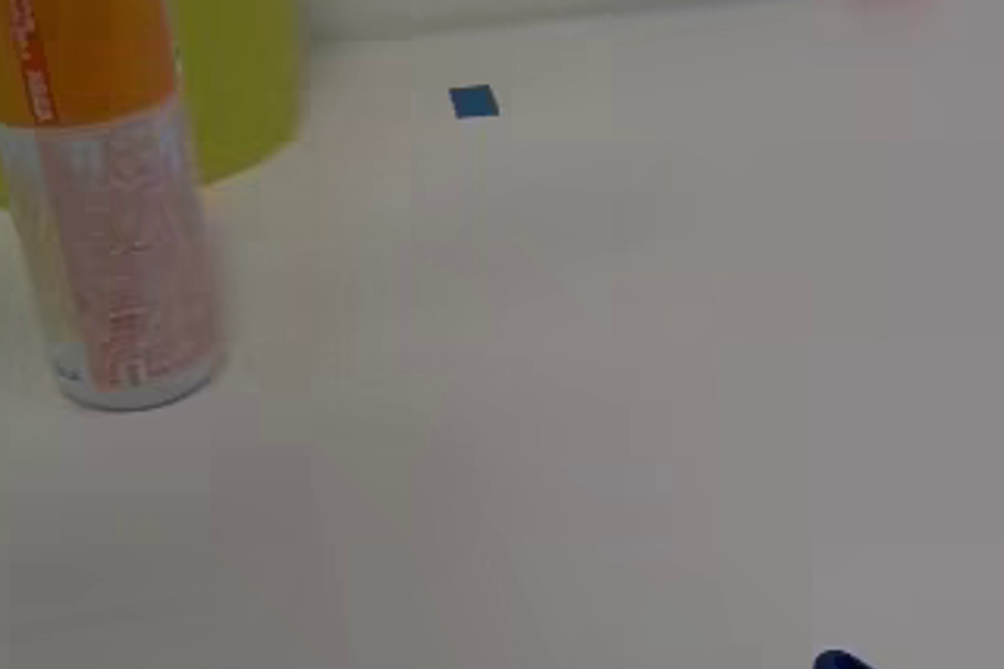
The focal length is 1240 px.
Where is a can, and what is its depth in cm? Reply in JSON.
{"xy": [70, 39], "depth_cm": 29.5}
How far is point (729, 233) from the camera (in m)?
0.42
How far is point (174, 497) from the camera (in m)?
0.32
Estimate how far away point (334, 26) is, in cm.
62.4
